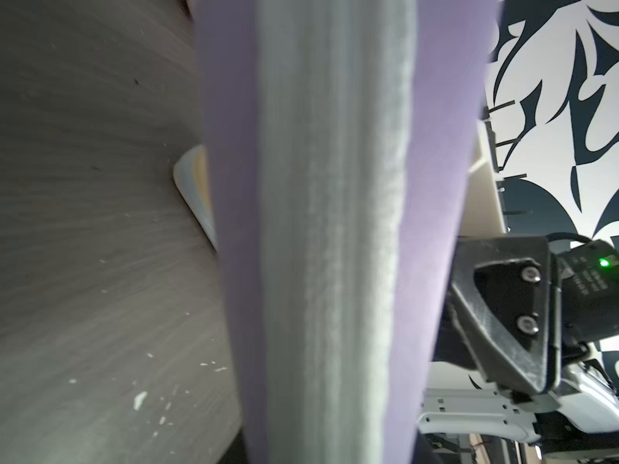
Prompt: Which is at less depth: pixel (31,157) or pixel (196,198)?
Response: Pixel (31,157)

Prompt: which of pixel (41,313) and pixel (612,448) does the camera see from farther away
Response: Pixel (612,448)

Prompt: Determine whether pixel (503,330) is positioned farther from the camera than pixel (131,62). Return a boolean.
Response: False

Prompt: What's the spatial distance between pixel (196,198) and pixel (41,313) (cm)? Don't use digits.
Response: Thirteen centimetres

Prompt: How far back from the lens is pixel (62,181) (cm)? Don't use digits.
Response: Eighteen centimetres

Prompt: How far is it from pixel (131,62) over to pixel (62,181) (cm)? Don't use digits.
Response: Thirteen centimetres

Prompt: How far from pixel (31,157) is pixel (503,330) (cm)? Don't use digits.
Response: Twenty-six centimetres

